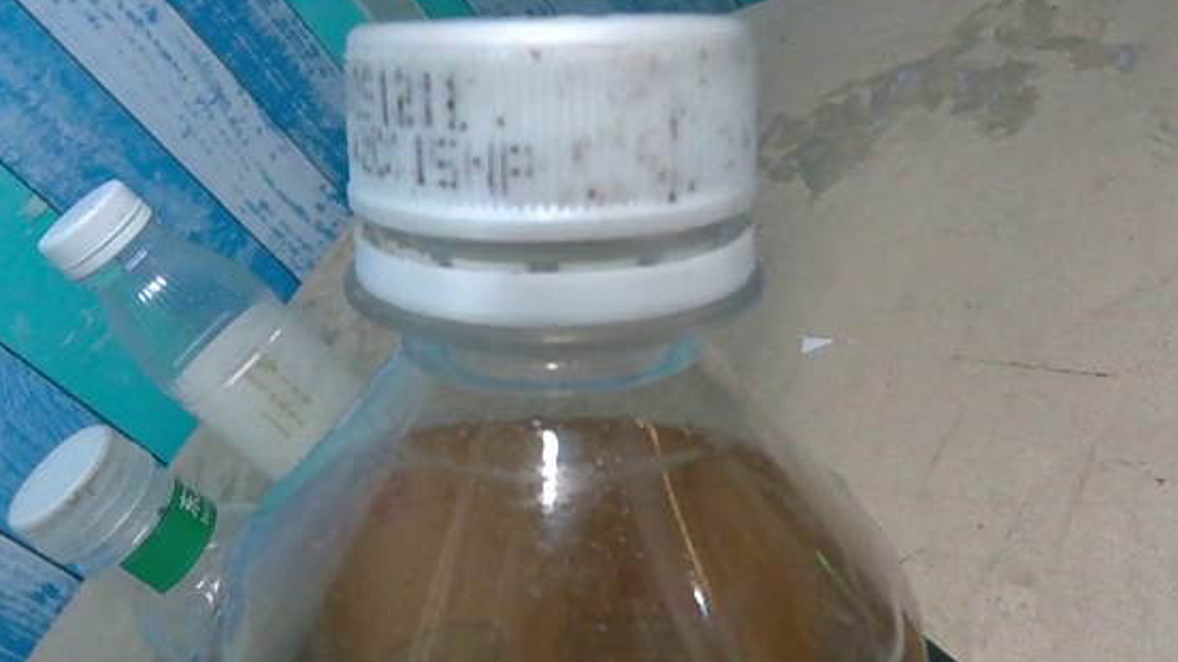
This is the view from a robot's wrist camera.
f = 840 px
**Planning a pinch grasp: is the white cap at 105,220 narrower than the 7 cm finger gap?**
Yep

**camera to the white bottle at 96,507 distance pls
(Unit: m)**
Roughly 0.245 m from the viewpoint.

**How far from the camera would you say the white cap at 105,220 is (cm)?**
Looks like 31.0 cm.

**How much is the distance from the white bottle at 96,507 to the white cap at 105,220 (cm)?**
Roughly 11.9 cm in a straight line.

